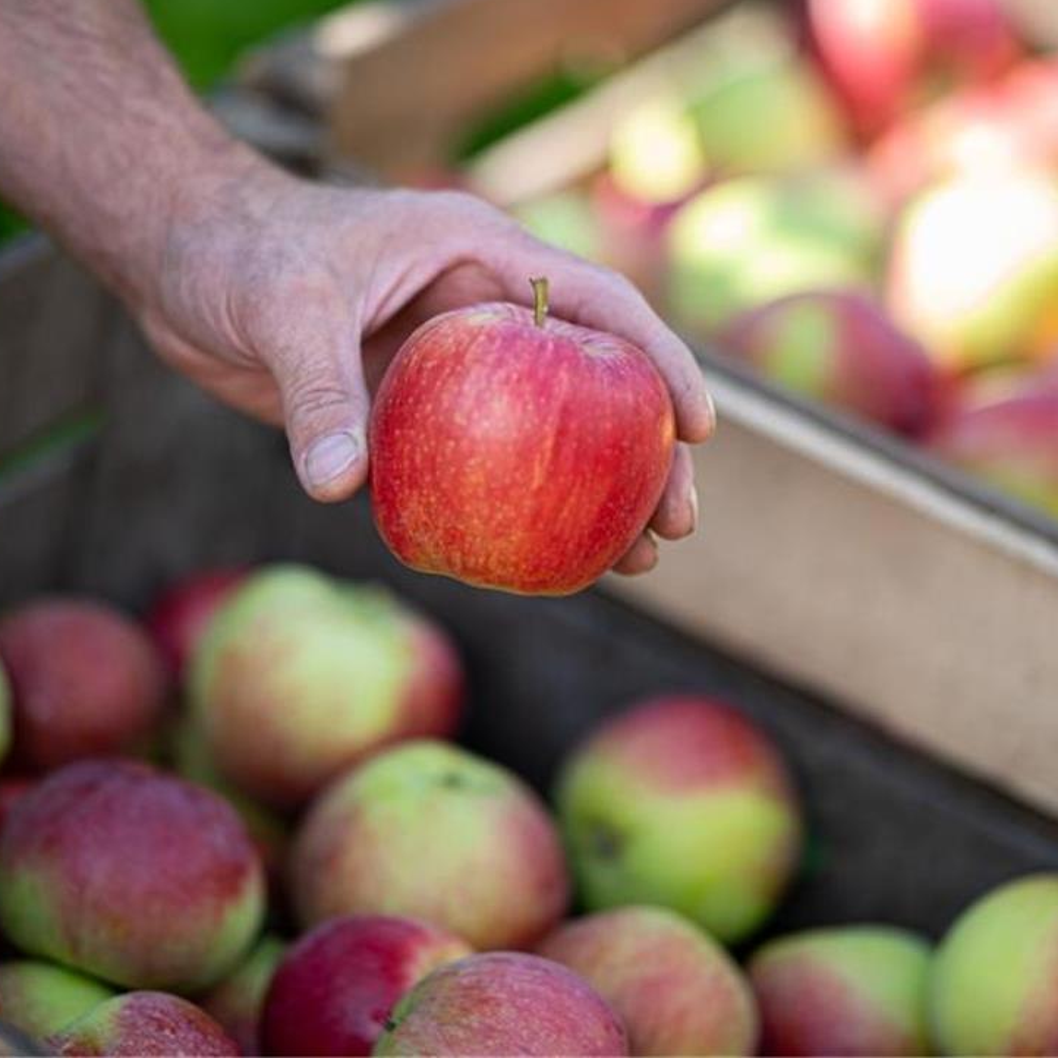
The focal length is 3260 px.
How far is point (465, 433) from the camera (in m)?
0.592
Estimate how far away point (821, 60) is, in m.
1.107
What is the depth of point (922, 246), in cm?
91.4
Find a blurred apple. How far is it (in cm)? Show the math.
Pixel: (726, 115)
Endpoints: (608, 169), (815, 75)
Size in the image = √((815 - 608)² + (169 - 75)²) = 227 px
True size ≈ 7.3 cm
Depth = focal length · true size / size in the image = 3260 · 7.3 / 227 = 104.8 cm
